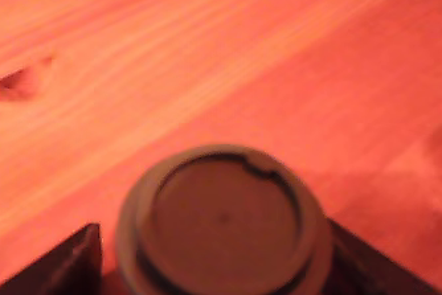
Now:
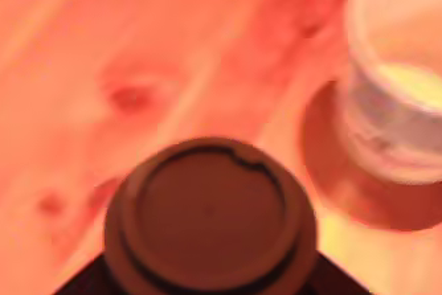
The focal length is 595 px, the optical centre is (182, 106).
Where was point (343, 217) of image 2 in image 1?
out of view
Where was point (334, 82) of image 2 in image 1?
out of view
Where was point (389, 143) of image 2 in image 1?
out of view
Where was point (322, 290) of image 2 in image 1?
on the gripper
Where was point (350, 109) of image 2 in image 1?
out of view
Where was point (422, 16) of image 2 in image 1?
out of view
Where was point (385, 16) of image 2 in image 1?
out of view
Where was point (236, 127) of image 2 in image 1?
out of view
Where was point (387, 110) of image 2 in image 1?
out of view
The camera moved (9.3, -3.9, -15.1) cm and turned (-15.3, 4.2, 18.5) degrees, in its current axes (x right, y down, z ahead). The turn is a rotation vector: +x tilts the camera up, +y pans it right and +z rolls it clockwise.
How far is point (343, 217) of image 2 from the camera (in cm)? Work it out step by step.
In image 1: out of view, so can't triangulate
Depth by eye ≈ 27.3 cm
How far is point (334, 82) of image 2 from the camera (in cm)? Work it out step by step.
In image 1: out of view, so can't triangulate
Depth by eye ≈ 30.5 cm
